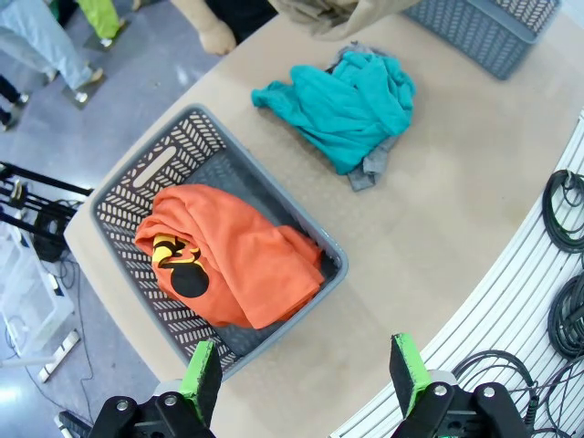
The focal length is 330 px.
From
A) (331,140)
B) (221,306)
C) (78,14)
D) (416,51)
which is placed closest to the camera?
(221,306)

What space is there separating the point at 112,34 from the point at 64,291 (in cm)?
169.8

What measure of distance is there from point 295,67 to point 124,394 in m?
1.65

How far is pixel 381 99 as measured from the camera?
0.43 m

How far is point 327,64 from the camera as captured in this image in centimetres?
53.0

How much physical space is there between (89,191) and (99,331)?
72.7 cm

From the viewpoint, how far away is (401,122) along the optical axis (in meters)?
0.42

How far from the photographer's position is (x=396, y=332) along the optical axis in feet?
1.48

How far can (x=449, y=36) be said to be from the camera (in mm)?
495

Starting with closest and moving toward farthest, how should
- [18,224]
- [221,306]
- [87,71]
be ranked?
[221,306] < [18,224] < [87,71]

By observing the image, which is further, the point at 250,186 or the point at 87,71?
the point at 87,71

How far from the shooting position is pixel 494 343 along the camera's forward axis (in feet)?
1.81

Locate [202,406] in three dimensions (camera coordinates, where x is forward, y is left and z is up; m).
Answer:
(0.102, 0.033, -0.060)

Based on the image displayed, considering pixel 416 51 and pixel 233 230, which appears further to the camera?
pixel 416 51

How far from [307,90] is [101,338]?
1600 mm

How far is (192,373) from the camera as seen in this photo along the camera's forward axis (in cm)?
10.9

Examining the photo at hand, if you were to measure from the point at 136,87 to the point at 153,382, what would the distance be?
162.0 centimetres

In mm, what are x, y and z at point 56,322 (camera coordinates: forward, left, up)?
(1401, 1297, -470)

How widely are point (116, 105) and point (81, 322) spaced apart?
4.110 ft

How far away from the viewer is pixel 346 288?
1.539 ft

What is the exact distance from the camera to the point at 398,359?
12.1cm

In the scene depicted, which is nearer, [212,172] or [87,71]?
[212,172]

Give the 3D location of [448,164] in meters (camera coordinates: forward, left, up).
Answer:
(0.476, -0.240, 0.112)
